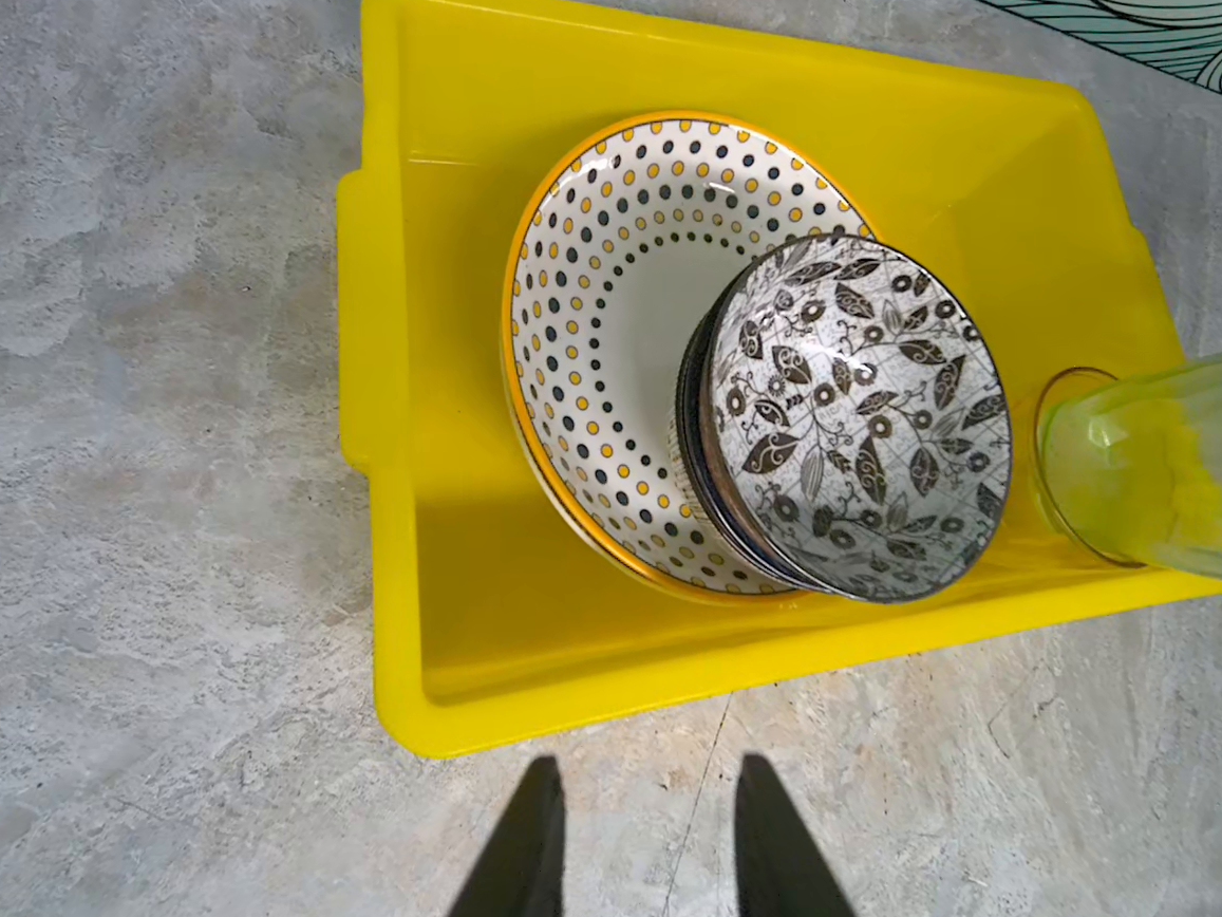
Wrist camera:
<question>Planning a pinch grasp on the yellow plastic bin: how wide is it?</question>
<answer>From the image, the width of the yellow plastic bin is estimated at 23.7 centimeters.</answer>
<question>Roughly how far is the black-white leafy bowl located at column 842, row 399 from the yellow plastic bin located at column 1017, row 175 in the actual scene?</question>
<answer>The distance separating the black-white leafy bowl located at column 842, row 399 and the yellow plastic bin located at column 1017, row 175 is roughly 21.4 centimeters.</answer>
